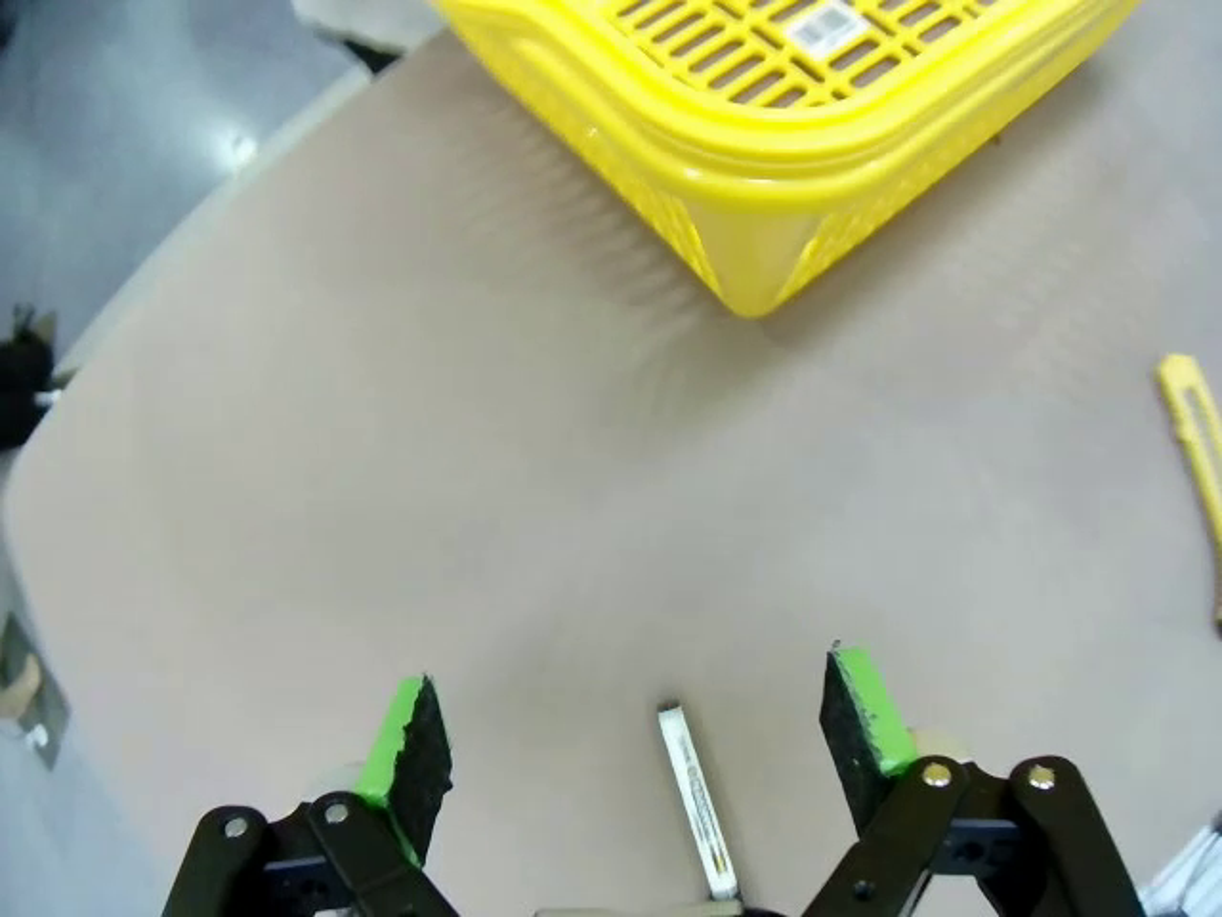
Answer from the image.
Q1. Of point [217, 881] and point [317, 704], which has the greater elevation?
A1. point [217, 881]

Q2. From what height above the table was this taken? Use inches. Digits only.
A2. 10.9

